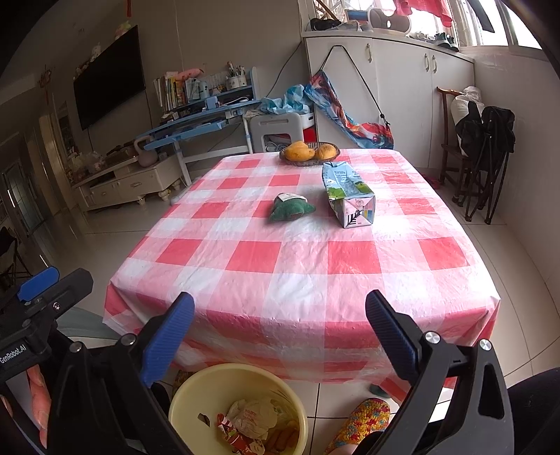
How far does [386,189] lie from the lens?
0.337 meters

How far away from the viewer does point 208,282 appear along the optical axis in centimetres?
22.2

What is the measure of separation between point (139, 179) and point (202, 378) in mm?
1676

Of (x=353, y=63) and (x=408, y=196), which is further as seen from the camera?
(x=353, y=63)

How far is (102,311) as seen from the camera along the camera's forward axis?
718mm

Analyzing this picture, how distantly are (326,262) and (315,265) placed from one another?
1.2 centimetres

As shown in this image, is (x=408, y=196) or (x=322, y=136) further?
(x=322, y=136)

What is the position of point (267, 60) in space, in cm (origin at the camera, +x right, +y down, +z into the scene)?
(-8.8, -121.6, 114.0)

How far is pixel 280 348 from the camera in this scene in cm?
20.9

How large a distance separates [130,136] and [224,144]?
1084 mm

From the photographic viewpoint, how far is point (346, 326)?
0.164m

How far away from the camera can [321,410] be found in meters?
0.411

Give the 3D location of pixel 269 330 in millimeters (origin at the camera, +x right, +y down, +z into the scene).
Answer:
(-9, 87, 183)

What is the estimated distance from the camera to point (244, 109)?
1153 mm

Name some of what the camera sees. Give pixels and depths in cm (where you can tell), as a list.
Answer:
- flattened milk carton [348,194]
- green plush toy [291,208]: 28.1 cm
- white cabinet [403,88]: 92.7 cm
- yellow bin [210,385]: 30.9 cm
- red-and-white checked table [280,252]: 25.0 cm
- crocheted slipper [361,420]

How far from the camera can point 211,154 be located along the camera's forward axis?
1423 mm

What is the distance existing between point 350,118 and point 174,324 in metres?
1.341

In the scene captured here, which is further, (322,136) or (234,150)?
(234,150)
